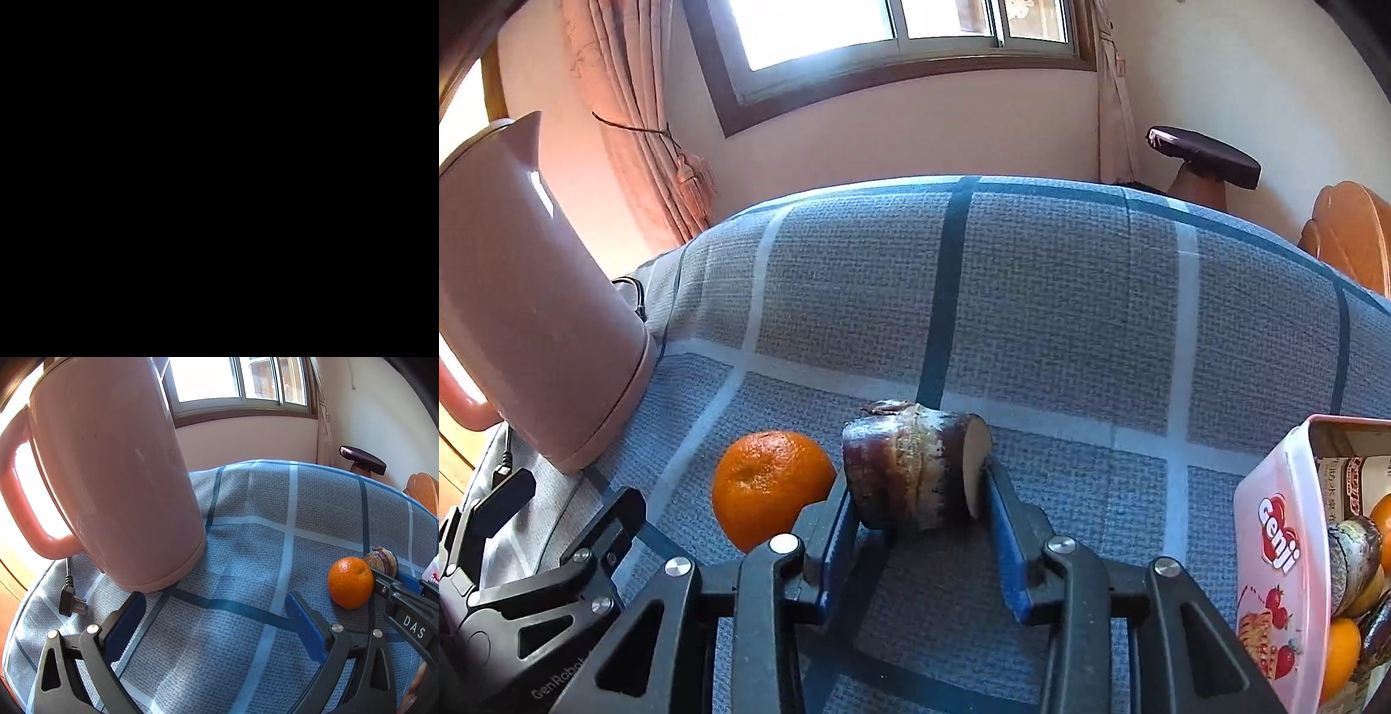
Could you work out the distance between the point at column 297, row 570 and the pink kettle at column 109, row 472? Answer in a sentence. In the real scene, the point at column 297, row 570 and the pink kettle at column 109, row 472 are separated by 6.9 inches, point to point.
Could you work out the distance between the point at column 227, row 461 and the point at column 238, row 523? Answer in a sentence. In the real scene, the point at column 227, row 461 and the point at column 238, row 523 are separated by 38.9 inches, point to point.
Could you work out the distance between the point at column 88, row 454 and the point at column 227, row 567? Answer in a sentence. In the real scene, the point at column 88, row 454 and the point at column 227, row 567 are separated by 6.1 inches, point to point.
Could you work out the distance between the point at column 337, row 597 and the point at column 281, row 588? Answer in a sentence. In the real scene, the point at column 337, row 597 and the point at column 281, row 588 are separated by 2.0 inches, point to point.
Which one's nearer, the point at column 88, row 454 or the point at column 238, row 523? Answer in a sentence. Checking the point at column 88, row 454 against the point at column 238, row 523, the one with less depth is the point at column 88, row 454.
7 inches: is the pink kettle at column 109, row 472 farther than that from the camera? no
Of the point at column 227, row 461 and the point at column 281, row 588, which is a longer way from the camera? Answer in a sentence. Of the point at column 227, row 461 and the point at column 281, row 588, the more distant from the viewpoint is the point at column 227, row 461.
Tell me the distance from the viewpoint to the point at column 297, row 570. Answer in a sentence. Relative to the camera, the point at column 297, row 570 sits at a depth of 5.7 inches.
